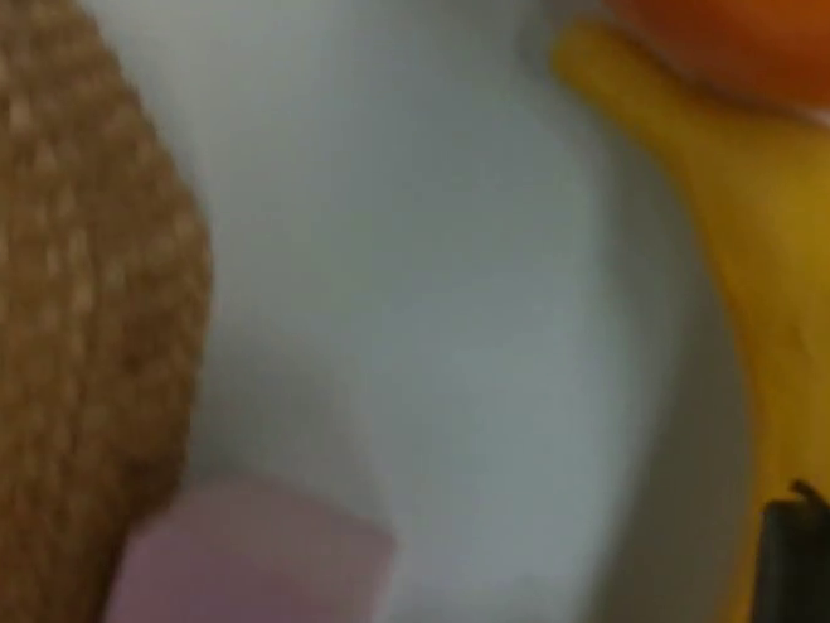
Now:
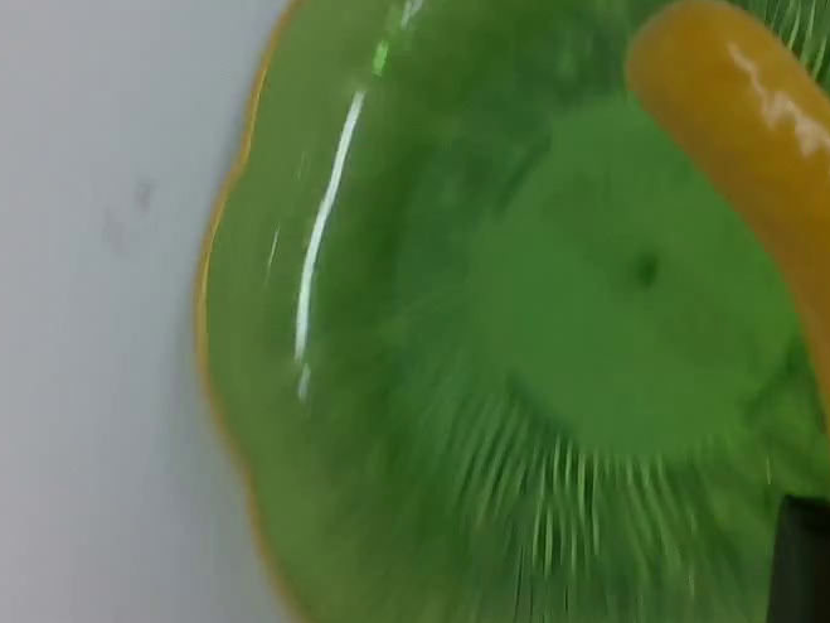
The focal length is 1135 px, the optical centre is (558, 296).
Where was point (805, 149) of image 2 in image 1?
moved
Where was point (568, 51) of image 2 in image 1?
out of view
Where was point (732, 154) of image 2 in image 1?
moved
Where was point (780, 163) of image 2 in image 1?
moved
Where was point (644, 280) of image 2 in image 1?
out of view
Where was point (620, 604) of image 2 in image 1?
out of view
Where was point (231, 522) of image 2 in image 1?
out of view
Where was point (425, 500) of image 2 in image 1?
out of view
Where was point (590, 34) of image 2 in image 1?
out of view
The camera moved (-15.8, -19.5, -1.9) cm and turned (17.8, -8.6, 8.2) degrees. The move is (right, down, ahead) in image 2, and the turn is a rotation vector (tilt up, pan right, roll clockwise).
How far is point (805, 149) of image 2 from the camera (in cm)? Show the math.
In image 1: it moved, so can't triangulate
Depth ≈ 9.6 cm
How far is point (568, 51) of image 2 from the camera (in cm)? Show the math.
In image 1: out of view, so can't triangulate
Depth ≈ 35.2 cm
